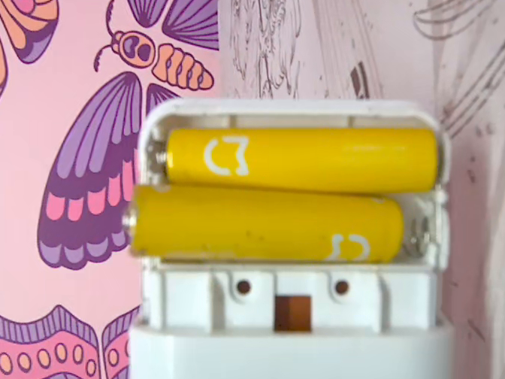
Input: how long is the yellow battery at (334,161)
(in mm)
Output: about 43 mm
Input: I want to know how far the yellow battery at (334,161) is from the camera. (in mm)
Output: about 80 mm
